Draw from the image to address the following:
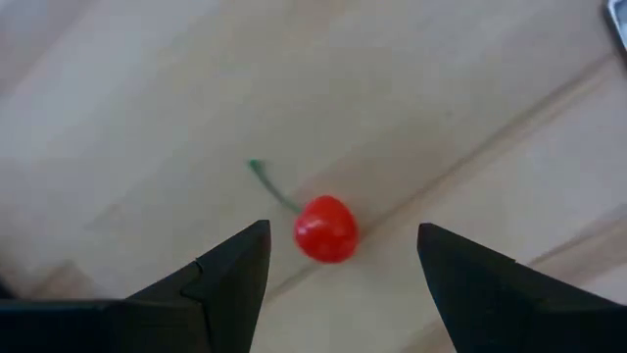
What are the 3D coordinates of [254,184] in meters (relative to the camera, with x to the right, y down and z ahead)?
(-0.026, 0.002, 0.133)

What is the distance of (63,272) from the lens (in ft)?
0.464

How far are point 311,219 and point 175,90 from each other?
0.244 ft

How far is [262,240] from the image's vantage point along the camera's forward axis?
9.3cm

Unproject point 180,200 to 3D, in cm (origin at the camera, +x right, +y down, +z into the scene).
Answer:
(-5.8, 0.9, 13.4)

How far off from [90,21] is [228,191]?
0.278ft

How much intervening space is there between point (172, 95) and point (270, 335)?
0.113m

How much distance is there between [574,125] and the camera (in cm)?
12.7

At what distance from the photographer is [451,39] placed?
0.122 meters

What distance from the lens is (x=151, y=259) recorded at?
0.139 metres

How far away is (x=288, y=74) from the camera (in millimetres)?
125

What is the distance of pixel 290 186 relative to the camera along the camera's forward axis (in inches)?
5.22

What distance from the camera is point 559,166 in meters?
0.129

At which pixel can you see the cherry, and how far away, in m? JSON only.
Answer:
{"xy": [326, 228], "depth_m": 0.115}
